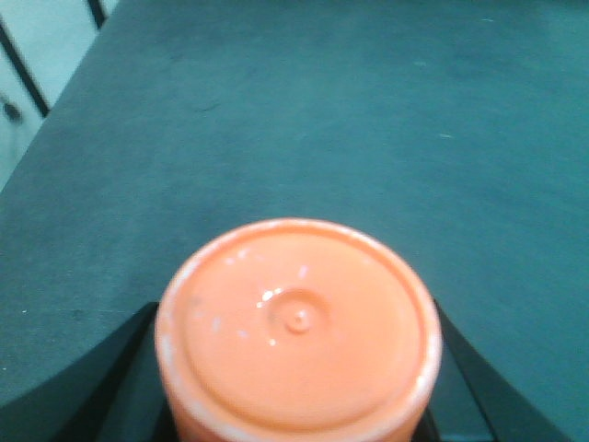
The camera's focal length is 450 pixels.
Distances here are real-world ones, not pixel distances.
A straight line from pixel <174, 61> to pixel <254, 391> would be 530 mm long.
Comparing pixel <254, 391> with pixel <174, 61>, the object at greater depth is pixel <174, 61>.
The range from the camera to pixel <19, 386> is 327 mm.
